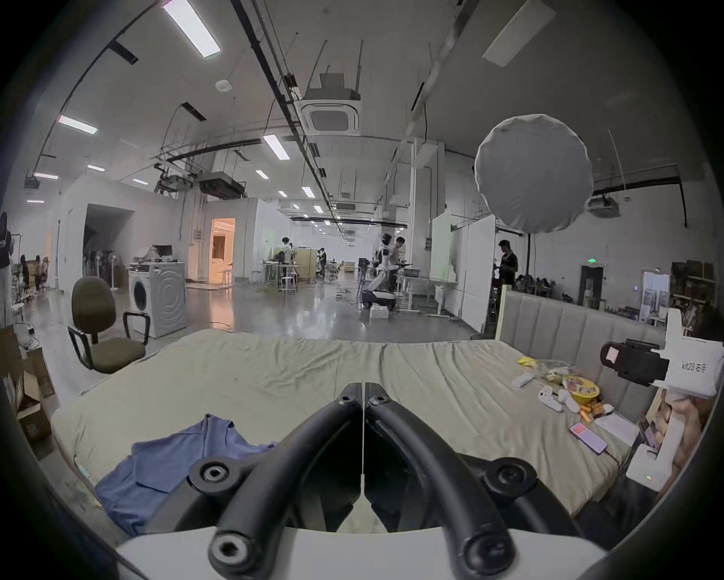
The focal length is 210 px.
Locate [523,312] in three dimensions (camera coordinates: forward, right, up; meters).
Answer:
(1.046, 0.963, -0.130)

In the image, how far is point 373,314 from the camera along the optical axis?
3749 millimetres

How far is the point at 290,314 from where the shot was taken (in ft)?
12.015

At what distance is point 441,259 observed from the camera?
14.028 ft

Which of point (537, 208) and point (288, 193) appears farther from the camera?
point (288, 193)

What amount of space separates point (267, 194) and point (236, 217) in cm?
153.8

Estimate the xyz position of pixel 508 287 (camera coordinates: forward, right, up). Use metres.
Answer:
(1.249, 0.997, 0.023)

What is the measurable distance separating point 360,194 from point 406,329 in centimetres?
656.3

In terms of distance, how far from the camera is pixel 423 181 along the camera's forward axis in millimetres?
5950

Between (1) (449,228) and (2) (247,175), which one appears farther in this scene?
(2) (247,175)

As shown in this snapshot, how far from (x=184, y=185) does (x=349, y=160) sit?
20.046ft

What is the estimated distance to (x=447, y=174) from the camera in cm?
633.6

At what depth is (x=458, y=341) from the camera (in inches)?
50.12

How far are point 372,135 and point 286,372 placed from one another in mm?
7234

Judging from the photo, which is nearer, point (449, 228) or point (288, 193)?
point (449, 228)

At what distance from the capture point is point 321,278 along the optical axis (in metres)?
7.376

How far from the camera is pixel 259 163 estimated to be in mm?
6311

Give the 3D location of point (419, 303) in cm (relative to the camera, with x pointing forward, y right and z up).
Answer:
(520.0, 140.5, -31.7)

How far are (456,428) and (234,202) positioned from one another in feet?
27.436

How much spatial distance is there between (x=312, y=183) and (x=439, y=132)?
15.546ft

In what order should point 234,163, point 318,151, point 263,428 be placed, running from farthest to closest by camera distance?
point 318,151 → point 234,163 → point 263,428

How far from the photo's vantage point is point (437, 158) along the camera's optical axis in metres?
5.812

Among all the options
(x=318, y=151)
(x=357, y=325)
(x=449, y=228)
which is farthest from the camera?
(x=318, y=151)
